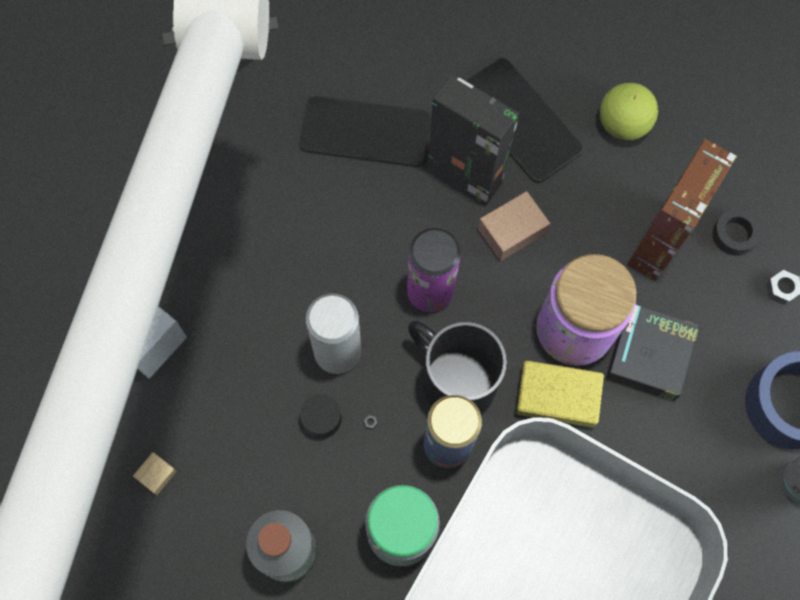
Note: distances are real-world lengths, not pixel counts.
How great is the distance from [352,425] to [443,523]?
0.477ft

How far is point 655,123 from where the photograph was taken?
1.293m

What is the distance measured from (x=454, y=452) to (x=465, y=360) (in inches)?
6.25

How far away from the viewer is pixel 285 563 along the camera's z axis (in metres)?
1.022

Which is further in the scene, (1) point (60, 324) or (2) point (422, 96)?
(2) point (422, 96)

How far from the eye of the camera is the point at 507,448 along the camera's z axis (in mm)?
1165

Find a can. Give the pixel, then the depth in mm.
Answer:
[334, 333], 1068 mm

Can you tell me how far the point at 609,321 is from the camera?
1070 millimetres

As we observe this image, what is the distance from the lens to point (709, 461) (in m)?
1.166

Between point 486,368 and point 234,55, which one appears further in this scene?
point 486,368

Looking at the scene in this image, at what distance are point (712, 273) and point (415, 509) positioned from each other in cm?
46.2

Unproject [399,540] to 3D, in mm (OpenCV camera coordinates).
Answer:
(0, 233, 1031)

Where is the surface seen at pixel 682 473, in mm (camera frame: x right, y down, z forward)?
(309, 189, 1162)

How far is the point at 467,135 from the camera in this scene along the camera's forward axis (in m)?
1.126

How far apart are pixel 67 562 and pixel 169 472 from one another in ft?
1.973

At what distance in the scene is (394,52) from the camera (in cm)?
132.0

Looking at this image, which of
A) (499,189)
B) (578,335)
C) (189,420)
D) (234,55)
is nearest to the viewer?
(234,55)

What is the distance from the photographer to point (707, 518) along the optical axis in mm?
1082
